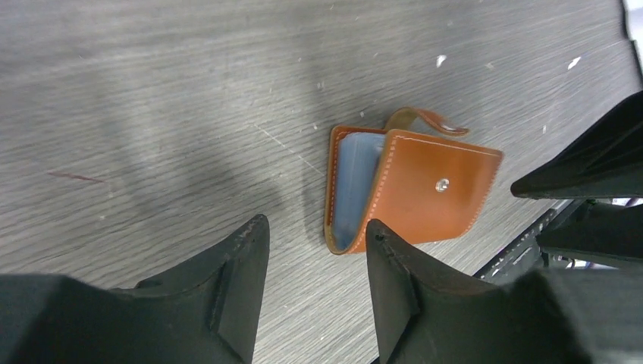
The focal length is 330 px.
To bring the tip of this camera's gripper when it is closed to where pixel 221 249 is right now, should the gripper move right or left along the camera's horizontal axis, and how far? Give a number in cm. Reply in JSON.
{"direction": "left", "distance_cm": 2.9}

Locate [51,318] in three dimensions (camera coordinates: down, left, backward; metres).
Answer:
(0.014, 0.028, -0.033)

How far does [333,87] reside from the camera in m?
0.184

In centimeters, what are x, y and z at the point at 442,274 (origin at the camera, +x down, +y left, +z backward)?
(2.2, -2.9, -7.9)

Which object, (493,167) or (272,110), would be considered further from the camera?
(493,167)

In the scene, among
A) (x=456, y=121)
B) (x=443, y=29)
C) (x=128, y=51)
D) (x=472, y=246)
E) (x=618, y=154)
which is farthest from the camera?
(x=472, y=246)

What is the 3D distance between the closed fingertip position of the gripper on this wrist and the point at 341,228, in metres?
0.040

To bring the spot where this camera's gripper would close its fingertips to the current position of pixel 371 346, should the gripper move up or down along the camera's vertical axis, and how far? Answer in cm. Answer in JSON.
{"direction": "down", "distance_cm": 9.7}

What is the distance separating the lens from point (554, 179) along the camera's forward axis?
176 millimetres

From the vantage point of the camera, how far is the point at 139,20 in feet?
0.421

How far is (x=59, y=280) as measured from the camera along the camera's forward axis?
0.113ft

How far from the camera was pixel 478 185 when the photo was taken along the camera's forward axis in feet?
0.682

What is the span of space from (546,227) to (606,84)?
217 mm

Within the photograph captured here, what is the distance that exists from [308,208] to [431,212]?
0.238ft

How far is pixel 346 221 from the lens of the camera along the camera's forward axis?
183 mm

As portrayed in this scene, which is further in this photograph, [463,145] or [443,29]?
[443,29]

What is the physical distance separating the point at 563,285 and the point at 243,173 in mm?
144

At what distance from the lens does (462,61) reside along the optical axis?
246 millimetres

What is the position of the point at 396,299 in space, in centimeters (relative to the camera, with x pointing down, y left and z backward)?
(3.0, -2.0, -8.5)

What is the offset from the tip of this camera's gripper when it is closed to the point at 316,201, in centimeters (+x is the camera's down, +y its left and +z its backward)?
(-0.8, 0.0, -3.9)

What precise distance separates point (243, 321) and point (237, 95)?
0.332 feet

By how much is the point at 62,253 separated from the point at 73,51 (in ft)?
0.249

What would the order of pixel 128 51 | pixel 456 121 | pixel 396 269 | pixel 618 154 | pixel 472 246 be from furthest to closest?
1. pixel 472 246
2. pixel 456 121
3. pixel 618 154
4. pixel 128 51
5. pixel 396 269

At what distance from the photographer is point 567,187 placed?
0.541ft

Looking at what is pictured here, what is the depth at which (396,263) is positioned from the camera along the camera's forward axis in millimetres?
88

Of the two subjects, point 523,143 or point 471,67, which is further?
point 523,143

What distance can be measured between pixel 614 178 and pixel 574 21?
0.294 metres
